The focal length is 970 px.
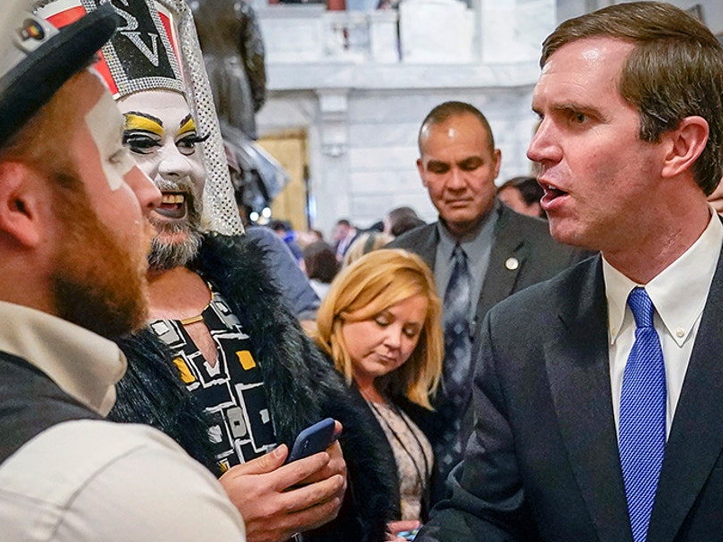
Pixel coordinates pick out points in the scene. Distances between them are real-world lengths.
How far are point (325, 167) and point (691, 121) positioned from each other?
1321cm

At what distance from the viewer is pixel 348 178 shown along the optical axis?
14872 millimetres

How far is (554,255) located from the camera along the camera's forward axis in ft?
11.7

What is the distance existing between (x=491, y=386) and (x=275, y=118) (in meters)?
13.1

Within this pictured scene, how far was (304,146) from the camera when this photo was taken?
15717 millimetres

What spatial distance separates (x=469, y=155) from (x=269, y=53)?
453 inches

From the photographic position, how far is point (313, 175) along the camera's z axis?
1497cm

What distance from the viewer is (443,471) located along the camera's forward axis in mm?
2975

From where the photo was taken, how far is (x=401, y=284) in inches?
116

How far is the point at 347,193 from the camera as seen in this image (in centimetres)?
1489

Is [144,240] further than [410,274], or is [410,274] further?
[410,274]

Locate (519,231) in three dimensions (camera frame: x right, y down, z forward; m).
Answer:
(0.60, -0.15, 3.66)

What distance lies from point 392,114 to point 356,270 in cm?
1201

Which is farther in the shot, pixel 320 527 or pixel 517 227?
pixel 517 227

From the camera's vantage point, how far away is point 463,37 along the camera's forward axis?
1530cm

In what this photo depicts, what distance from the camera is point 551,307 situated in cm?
190

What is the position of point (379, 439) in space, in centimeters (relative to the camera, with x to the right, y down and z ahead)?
(4, 38, 217)

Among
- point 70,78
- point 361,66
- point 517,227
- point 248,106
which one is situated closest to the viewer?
point 70,78

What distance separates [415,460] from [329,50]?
12.8 m

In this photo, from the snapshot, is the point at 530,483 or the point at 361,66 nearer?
the point at 530,483

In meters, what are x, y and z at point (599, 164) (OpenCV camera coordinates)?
(0.43, -0.19, 1.75)

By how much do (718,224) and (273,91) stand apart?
13.0 meters

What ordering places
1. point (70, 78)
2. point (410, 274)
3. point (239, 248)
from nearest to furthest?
point (70, 78) < point (239, 248) < point (410, 274)
